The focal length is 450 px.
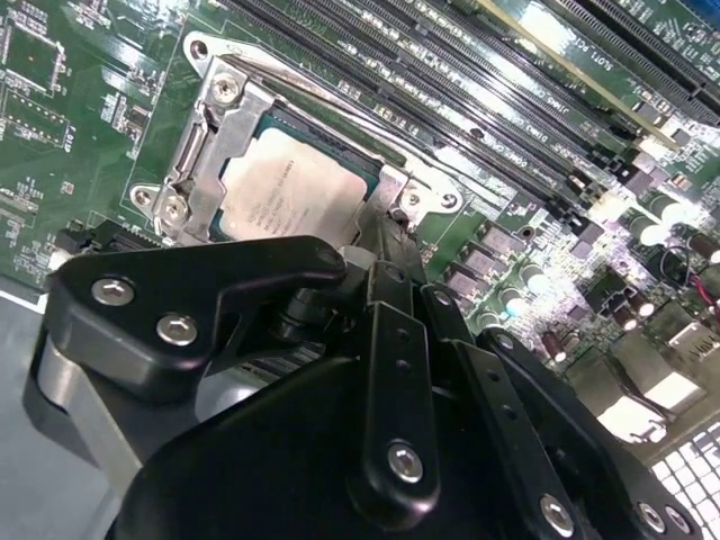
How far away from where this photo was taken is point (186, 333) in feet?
0.23

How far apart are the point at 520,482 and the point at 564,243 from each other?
0.386 ft

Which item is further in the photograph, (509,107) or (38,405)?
(509,107)

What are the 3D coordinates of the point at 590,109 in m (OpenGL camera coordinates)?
(0.074, 0.050, -0.140)

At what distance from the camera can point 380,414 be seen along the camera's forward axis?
0.227 feet

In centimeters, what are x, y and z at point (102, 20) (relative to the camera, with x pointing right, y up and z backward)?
(-7.8, 7.5, -13.4)

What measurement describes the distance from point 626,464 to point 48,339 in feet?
0.35

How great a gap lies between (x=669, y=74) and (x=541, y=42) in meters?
0.04

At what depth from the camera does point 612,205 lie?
0.14 m

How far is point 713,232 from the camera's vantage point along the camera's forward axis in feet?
0.53

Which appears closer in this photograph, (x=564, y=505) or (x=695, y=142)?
(x=564, y=505)

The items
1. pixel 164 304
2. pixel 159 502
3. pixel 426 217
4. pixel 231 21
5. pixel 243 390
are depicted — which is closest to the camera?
pixel 159 502

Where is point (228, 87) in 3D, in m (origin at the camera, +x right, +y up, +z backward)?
(-0.040, 0.056, -0.137)

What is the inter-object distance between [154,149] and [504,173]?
0.12 metres

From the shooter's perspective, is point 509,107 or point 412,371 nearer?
point 412,371

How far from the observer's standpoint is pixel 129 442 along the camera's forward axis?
6.1 cm

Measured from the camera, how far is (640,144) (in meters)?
0.13

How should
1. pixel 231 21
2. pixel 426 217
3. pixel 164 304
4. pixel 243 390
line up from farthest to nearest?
pixel 243 390, pixel 426 217, pixel 231 21, pixel 164 304

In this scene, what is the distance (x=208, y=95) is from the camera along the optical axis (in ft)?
0.45

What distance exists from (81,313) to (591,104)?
0.15 metres

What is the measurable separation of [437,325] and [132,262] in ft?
0.23

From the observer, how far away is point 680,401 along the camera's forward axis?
0.16 m

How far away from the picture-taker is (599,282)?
0.568 feet
